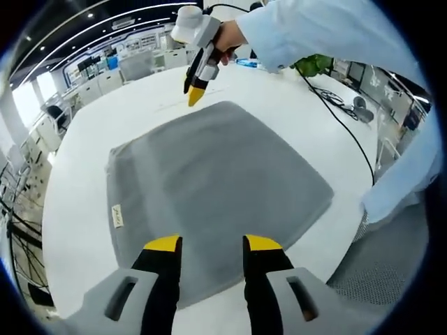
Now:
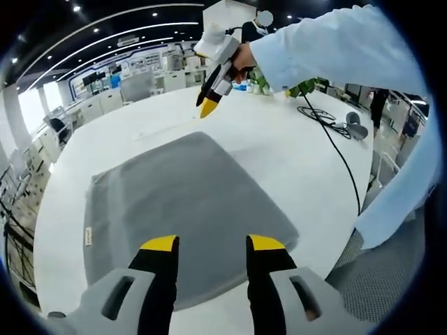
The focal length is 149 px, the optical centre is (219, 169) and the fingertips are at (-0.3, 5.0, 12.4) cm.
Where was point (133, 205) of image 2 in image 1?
[167, 176]
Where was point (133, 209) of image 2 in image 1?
[169, 180]
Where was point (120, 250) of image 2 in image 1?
[164, 227]
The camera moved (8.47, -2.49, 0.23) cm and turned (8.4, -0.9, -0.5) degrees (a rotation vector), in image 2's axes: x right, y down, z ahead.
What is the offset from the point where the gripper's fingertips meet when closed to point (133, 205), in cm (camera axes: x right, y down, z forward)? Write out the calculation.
In image 1: (167, 176)
Lens distortion: too large to triangulate
Depth by eye ≈ 24.5 cm
Right of the camera ≈ -16.5 cm
Down from the camera ≈ 6.8 cm
Offset = (right, down, depth) - fingertips = (-16.5, 6.8, 24.5) - (-0.3, 5.0, 12.4) = (-16.2, 1.8, 12.1) cm
Would closing now pinch that exact spot? no
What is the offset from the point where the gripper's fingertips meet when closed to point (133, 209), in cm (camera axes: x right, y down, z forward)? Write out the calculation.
In image 1: (169, 180)
Lens distortion: too large to triangulate
Depth by eye ≈ 23.9 cm
Right of the camera ≈ -16.0 cm
Down from the camera ≈ 7.3 cm
Offset = (right, down, depth) - fingertips = (-16.0, 7.3, 23.9) - (-0.3, 5.0, 12.4) = (-15.7, 2.3, 11.5) cm
Would closing now pinch that exact spot? no
